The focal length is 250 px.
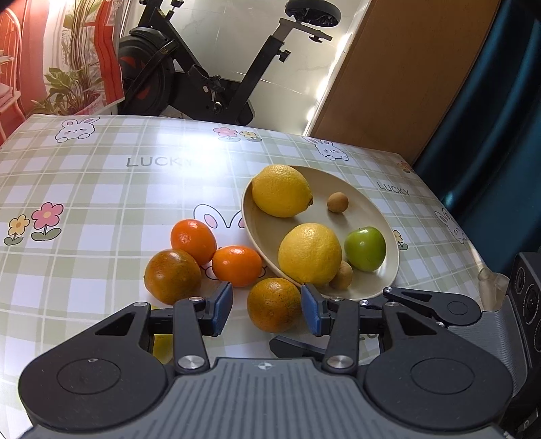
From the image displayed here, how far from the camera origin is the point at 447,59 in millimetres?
397

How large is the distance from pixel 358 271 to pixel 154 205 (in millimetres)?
229

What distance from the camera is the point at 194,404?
0.04m

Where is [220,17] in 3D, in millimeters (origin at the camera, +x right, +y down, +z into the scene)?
(-219, -1018, 886)

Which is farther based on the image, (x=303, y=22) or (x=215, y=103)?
(x=215, y=103)

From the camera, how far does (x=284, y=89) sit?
1096 millimetres

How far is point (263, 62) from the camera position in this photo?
2.587 ft

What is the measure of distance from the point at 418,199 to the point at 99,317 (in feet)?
1.79

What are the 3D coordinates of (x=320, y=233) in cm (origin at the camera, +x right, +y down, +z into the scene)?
(4.4, 0.4, 20.5)

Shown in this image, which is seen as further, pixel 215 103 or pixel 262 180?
pixel 215 103

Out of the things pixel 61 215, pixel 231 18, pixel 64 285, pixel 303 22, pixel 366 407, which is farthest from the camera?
pixel 231 18

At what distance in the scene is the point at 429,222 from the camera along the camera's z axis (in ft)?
1.32

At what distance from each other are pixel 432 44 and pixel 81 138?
2.470ft

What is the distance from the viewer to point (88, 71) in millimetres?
650

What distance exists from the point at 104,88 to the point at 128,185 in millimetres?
900

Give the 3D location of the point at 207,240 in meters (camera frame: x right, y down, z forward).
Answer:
(-0.048, 0.010, 0.204)

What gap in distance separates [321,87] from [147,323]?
4.086 ft

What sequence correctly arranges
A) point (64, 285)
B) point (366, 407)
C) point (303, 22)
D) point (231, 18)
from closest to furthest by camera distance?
1. point (366, 407)
2. point (64, 285)
3. point (303, 22)
4. point (231, 18)

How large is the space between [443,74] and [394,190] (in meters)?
0.38

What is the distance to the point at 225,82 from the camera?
2.925 ft

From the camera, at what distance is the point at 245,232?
25.9cm

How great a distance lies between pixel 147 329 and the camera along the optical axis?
0.08 m

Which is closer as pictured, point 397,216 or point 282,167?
point 282,167
